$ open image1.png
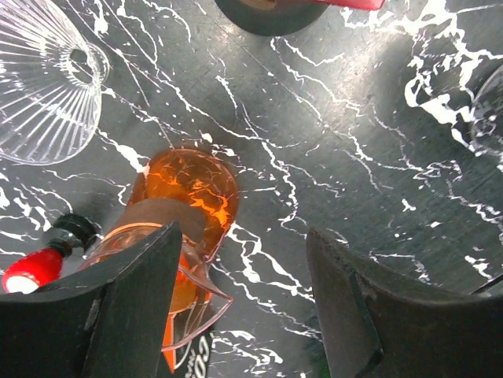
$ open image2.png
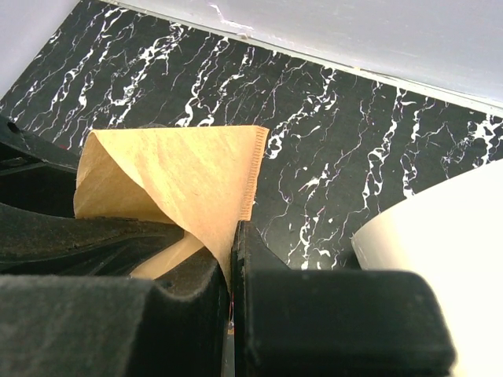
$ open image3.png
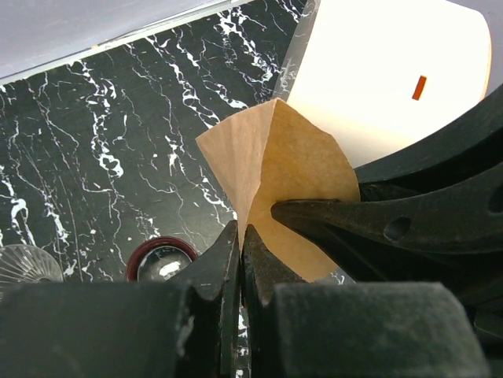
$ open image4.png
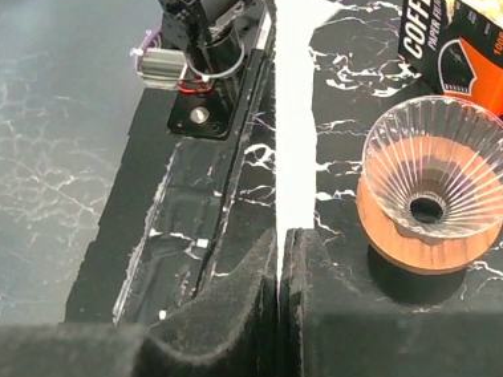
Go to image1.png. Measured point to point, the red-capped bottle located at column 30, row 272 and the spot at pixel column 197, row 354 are 0.168 meters apart.
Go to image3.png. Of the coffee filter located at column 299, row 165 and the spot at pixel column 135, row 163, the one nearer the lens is the coffee filter located at column 299, row 165.
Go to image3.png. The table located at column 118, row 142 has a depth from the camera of 0.454 meters.
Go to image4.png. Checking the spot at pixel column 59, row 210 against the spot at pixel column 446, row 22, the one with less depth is the spot at pixel column 446, row 22.
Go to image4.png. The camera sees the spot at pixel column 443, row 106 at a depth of 0.322 meters.
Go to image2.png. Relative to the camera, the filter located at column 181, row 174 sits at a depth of 0.110 meters.
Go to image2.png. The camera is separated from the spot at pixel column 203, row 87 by 0.565 meters.
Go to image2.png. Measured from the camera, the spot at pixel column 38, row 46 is 0.659 meters away.
